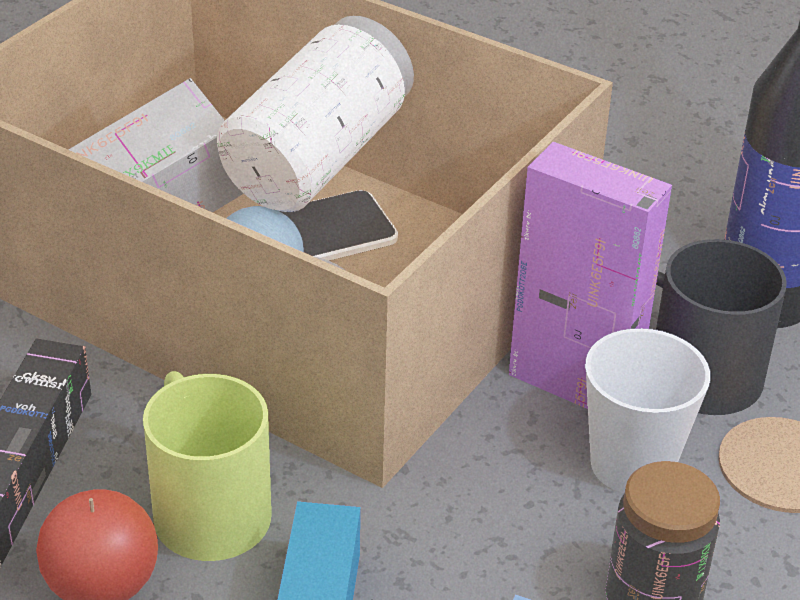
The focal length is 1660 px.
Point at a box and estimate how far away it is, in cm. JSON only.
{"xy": [582, 264], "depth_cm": 112.1}
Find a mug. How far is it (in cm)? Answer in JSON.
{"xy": [720, 332], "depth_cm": 114.4}
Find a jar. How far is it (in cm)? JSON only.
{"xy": [315, 113], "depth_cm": 116.3}
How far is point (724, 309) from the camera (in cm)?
123.3
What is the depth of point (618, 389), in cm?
114.7
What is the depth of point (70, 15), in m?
1.283
